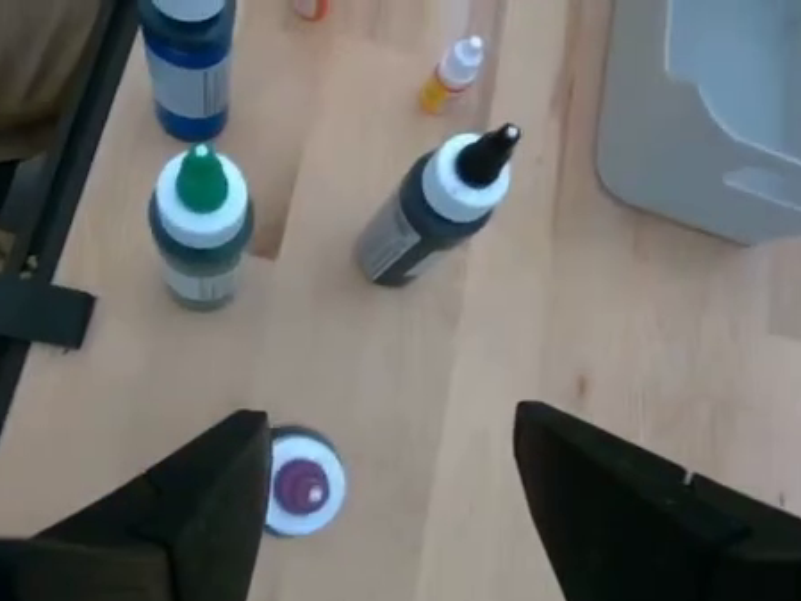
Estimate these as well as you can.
How distant is the blue-capped bottle at pixel (197, 109) from the gripper fingertips in mm? Return JSON. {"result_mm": 187}
